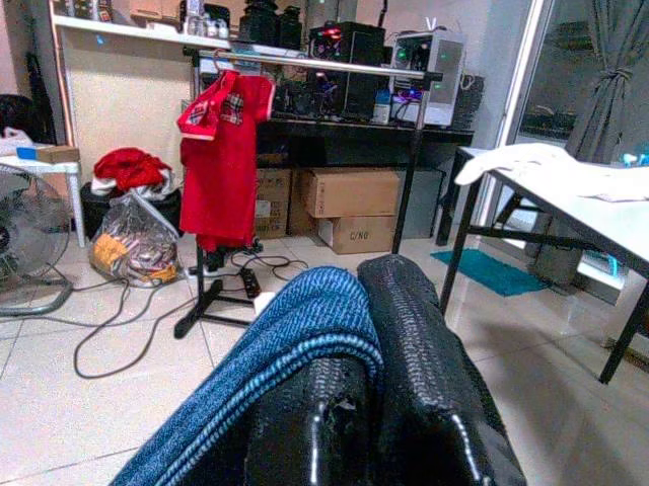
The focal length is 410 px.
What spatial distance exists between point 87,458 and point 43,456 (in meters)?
0.096

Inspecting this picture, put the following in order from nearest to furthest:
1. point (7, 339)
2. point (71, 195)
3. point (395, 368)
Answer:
1. point (395, 368)
2. point (7, 339)
3. point (71, 195)

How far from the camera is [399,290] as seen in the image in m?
0.079

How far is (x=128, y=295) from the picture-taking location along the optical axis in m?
1.477

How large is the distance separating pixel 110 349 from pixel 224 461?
4.359 feet

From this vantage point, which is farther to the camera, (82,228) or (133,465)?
(82,228)

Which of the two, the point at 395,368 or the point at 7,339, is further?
the point at 7,339

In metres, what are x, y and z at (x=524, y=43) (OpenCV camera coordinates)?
(0.837, -0.816, 1.697)

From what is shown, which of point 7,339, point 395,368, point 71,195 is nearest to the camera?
point 395,368

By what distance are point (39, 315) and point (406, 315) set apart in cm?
160.5

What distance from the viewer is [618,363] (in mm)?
1192

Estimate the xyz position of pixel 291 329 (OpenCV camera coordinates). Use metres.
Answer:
(-0.005, 0.015, 0.067)

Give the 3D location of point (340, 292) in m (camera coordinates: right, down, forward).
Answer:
(0.003, 0.010, 0.075)

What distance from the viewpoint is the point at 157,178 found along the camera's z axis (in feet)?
6.242

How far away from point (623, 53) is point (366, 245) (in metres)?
1.185

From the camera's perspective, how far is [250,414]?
0.066 meters

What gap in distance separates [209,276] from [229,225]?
1.307 feet

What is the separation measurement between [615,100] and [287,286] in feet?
5.729

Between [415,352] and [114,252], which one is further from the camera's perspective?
[114,252]

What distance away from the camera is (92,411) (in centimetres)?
100.4

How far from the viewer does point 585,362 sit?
1305 mm

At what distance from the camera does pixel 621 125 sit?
142.5 centimetres

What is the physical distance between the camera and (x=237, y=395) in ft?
0.219
